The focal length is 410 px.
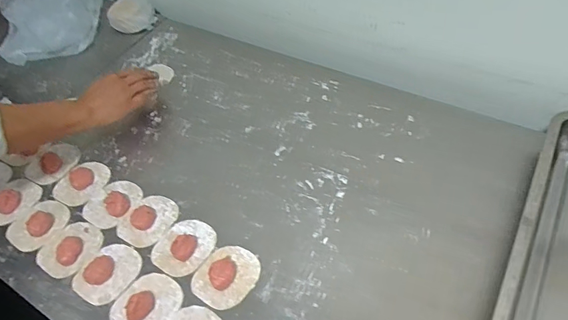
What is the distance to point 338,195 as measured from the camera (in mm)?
614

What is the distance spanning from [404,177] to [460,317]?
21.3cm

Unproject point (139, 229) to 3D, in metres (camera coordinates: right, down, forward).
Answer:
(-0.213, 0.103, 0.605)

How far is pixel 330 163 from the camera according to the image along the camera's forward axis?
65.5cm

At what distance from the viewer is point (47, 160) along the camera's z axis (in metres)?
0.675

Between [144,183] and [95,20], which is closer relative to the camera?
[144,183]

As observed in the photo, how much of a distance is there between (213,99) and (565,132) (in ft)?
1.900

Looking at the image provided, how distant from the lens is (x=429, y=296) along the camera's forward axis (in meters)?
0.511

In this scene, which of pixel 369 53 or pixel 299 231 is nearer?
pixel 299 231

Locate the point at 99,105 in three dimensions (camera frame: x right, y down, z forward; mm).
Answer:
(-309, -91, 686)

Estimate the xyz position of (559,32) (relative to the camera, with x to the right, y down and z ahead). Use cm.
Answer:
(41.1, -19.0, 61.0)

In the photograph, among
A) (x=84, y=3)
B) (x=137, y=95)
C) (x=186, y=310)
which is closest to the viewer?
(x=186, y=310)

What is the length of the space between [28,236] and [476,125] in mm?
728

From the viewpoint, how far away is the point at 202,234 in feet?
1.972

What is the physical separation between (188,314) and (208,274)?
5.5cm

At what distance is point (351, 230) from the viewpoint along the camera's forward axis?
57.6cm

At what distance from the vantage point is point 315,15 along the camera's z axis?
79.6 centimetres

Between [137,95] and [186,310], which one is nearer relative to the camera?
[186,310]

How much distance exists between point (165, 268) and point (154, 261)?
0.070 ft

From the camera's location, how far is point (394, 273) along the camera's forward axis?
0.533 metres

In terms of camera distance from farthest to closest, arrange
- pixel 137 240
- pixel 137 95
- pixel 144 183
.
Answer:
1. pixel 137 95
2. pixel 144 183
3. pixel 137 240

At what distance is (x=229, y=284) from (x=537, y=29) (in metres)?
0.590

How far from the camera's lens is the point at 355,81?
2.490ft
